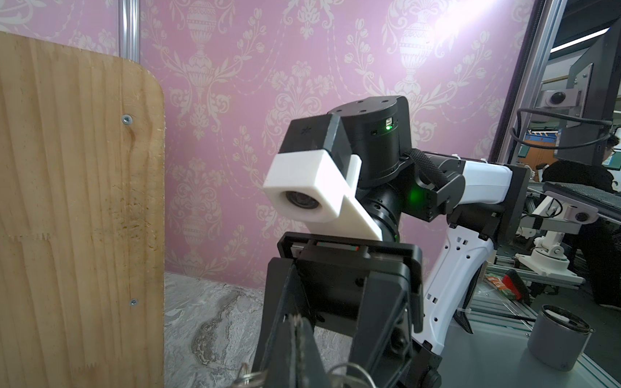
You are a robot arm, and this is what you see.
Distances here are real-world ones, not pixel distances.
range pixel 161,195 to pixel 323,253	231 mm.
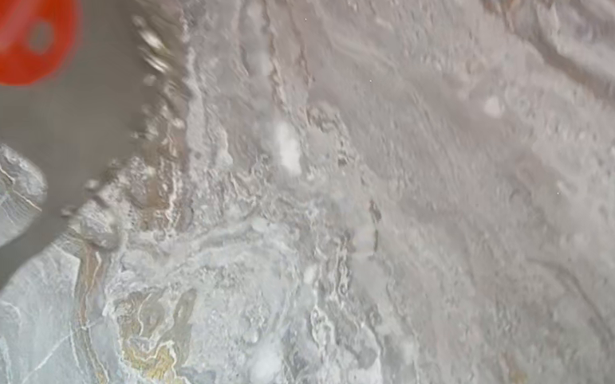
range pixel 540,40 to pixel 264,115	157 mm.
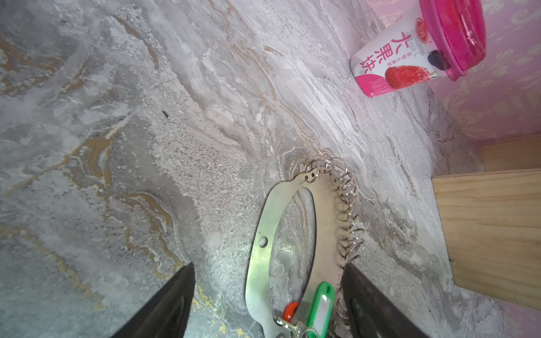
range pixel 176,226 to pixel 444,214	453 mm.
